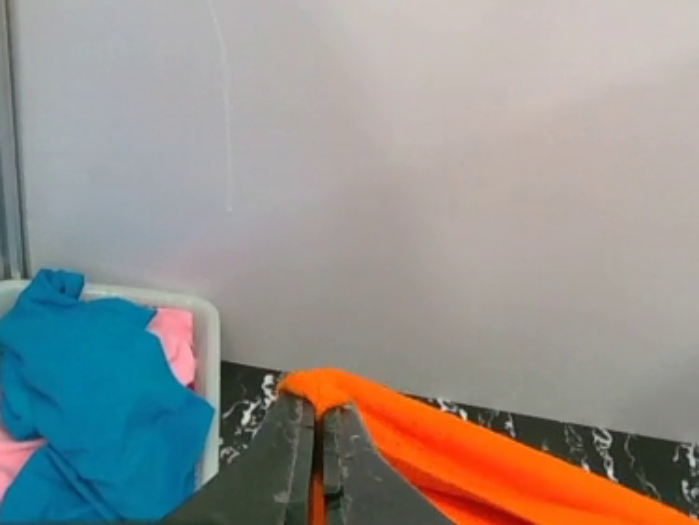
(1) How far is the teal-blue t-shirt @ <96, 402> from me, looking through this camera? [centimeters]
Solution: 66 centimeters
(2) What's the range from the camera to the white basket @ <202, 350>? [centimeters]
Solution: 80 centimeters
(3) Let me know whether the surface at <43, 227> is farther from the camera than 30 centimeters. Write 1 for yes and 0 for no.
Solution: 1
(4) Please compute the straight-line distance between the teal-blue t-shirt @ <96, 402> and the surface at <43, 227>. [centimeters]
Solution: 25 centimeters
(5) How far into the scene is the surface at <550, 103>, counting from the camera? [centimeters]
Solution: 71 centimeters
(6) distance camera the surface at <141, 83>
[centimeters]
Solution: 71 centimeters
